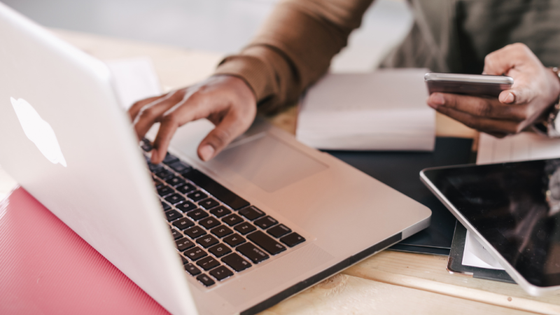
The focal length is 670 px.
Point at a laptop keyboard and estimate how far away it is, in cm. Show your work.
Position in the image: (214, 223)
Edge pixels: (141, 146), (264, 260)
Size in pixels = sqrt((264 - 141)^2 + (260 - 146)^2) = 168 px
True size: about 18.3 cm
Depth = focal length * true size / size in pixels = 670 * 18.3 / 168 = 73.0 cm
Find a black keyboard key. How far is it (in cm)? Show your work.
Position in the image: (216, 190)
Edge pixels: (185, 173), (245, 206)
Size in pixels = sqrt((245 - 185)^2 + (206 - 173)^2) = 68 px
True size: about 8.1 cm
Depth = focal length * true size / size in pixels = 670 * 8.1 / 68 = 79.8 cm
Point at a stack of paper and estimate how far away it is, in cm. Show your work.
Position in the image: (369, 112)
Edge pixels: (299, 115), (433, 110)
Size in pixels = sqrt((433 - 299)^2 + (115 - 110)^2) = 134 px
True size: about 19.4 cm
Depth = focal length * true size / size in pixels = 670 * 19.4 / 134 = 97.0 cm
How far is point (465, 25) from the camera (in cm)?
113.4
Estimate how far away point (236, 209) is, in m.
0.769
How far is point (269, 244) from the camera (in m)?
0.709
